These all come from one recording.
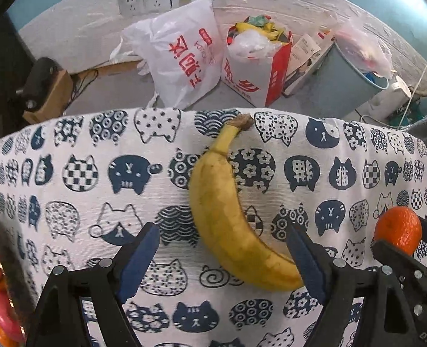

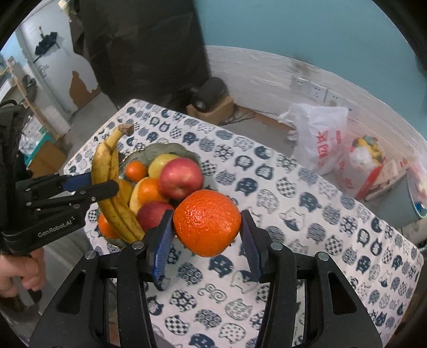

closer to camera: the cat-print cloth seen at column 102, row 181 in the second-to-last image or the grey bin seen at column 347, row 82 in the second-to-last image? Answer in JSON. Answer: {"answer": "cat-print cloth"}
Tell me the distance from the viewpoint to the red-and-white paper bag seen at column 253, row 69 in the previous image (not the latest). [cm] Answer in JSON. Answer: {"answer_cm": 39.9}
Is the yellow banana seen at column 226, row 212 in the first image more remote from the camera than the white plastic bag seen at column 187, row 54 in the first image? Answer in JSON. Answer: {"answer": false}
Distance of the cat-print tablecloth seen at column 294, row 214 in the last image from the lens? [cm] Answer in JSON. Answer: {"answer_cm": 25.4}
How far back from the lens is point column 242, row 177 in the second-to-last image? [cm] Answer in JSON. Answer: {"answer_cm": 15.0}
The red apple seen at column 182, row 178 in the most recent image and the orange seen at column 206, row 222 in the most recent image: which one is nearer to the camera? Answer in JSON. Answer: {"answer": "orange"}
